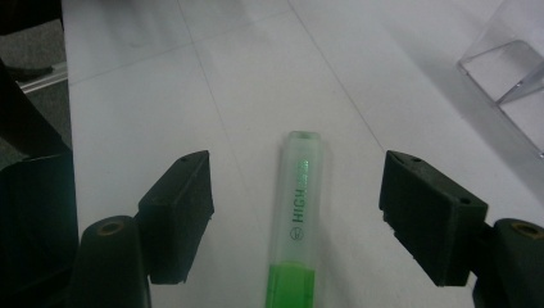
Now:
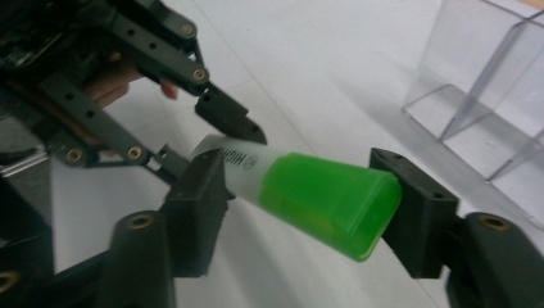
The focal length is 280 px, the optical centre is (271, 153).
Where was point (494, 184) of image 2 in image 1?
out of view
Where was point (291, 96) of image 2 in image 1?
[333, 35]
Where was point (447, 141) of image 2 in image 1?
[504, 106]
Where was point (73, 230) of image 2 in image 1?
[93, 150]
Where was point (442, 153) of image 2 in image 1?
[495, 118]
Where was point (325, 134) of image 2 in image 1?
[366, 81]
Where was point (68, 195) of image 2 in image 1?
[88, 114]
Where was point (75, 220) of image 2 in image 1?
[94, 140]
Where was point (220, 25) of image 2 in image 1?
out of view
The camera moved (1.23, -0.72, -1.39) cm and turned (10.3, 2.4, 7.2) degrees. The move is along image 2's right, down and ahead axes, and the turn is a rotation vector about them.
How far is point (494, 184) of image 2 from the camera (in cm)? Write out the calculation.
Same point in image 1: out of view, so can't triangulate
Depth by eye ~ 18.9 cm
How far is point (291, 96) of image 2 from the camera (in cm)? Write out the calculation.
Same point in image 1: (333, 35)
Lens distortion: small
With the camera's turn undone = (333, 35) rotated by (-10.3, -2.4, -7.2) degrees = (306, 86)
Disparity in x = 306 - 291 = 15 px
Pixels from centre = 306 - 271 = 35 px
Depth = (focal length * move right - pixels from centre * move ahead) / disparity = (280 * 1.23 - 35 * (-1.39)) / 15 = (344.4 - (-48.65)) / 15 = 393.05 / 15 = 26.2 cm
